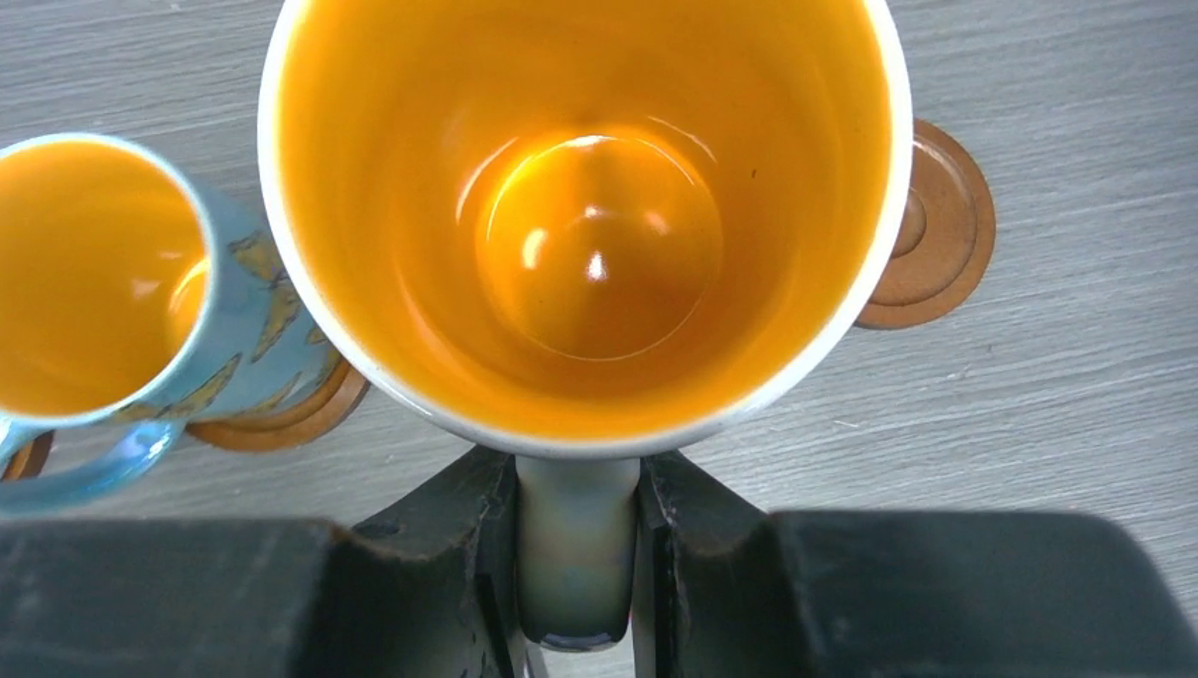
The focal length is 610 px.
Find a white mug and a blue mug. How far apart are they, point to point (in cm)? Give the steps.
White mug: at (594, 240), depth ≈ 15.2 cm
Blue mug: at (86, 270), depth ≈ 20.8 cm
Gap across the image ≈ 17.5 cm
Depth gap = 20.8 - 15.2 = 5.6 cm
Straight-line distance = sqrt(gap across the image^2 + depth gap^2) = sqrt(17.5^2 + 5.6^2) = 18.4 cm
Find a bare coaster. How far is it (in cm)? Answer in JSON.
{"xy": [933, 233], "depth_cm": 30.4}
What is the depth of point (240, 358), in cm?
19.8
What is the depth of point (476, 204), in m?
0.143
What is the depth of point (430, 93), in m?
0.112
